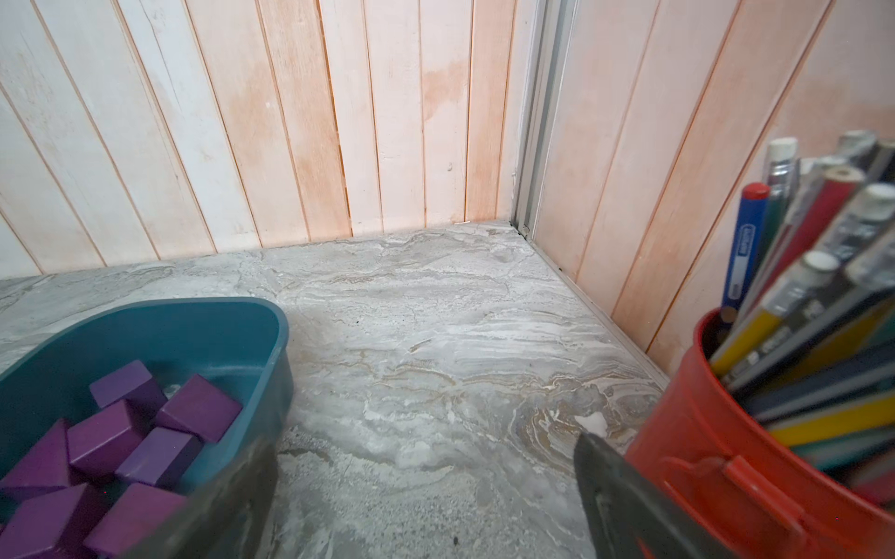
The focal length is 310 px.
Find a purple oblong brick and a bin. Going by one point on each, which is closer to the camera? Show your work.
Purple oblong brick: at (169, 449), depth ≈ 20.7 cm
Bin: at (762, 501), depth ≈ 10.2 cm
Comparison: 10.2 < 20.7
Closer to the camera: bin
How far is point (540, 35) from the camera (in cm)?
39.2
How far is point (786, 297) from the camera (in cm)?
8.6
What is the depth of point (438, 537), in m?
0.176
